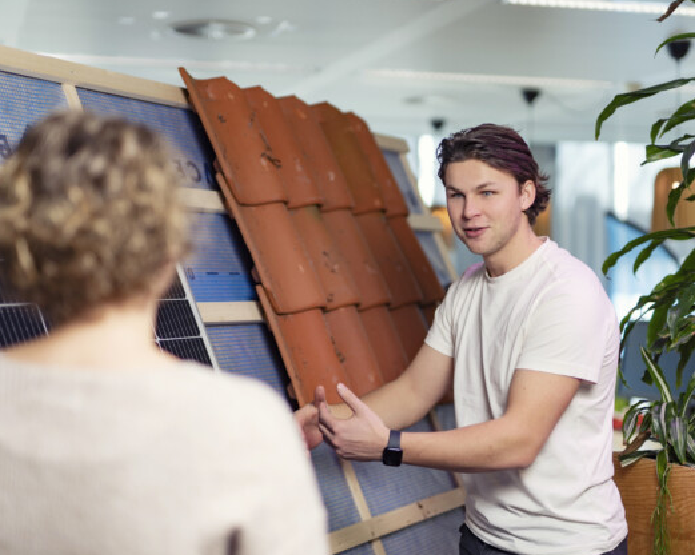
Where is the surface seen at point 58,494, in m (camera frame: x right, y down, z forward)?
(-0.25, 0.19, 0.81)

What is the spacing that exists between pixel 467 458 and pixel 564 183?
10.9 meters

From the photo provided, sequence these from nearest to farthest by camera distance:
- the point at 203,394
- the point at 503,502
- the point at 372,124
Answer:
the point at 203,394
the point at 503,502
the point at 372,124

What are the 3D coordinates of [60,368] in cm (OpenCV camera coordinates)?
(-26, 8, 83)

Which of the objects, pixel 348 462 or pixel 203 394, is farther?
pixel 348 462

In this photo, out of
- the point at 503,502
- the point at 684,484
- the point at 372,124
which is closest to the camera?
the point at 503,502

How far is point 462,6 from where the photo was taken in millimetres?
6087

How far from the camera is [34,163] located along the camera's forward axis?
829mm

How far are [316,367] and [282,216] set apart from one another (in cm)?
38

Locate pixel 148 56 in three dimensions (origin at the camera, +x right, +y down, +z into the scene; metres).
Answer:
(-1.61, -1.79, 7.54)

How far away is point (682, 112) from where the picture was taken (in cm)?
238

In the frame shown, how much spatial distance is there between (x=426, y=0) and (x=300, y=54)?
1681mm

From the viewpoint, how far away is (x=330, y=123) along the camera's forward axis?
9.09 feet

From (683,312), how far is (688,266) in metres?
0.22

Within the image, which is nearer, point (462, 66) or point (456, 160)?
point (456, 160)

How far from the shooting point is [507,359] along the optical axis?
6.02 ft

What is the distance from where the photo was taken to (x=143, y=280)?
841 millimetres

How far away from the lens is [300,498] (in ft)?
2.79

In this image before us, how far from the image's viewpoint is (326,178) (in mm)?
2574

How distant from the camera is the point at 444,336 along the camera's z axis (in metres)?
2.07

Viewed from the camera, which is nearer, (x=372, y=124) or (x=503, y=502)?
(x=503, y=502)

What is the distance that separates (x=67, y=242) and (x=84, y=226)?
0.02m

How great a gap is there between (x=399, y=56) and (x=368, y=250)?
5187mm
